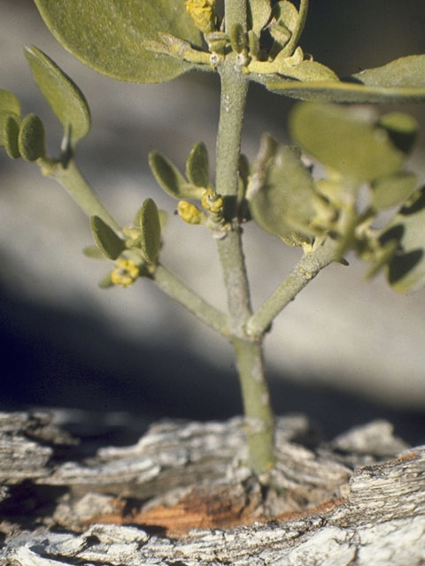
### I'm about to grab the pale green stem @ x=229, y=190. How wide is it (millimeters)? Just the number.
3

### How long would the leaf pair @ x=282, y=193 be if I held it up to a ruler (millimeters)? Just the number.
14

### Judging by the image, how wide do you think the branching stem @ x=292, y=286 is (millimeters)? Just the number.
3

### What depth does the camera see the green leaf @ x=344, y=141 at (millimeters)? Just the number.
93

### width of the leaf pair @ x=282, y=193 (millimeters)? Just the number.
9

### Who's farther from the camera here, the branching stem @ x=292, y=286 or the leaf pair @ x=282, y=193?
branching stem

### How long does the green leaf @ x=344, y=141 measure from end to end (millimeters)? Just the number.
14

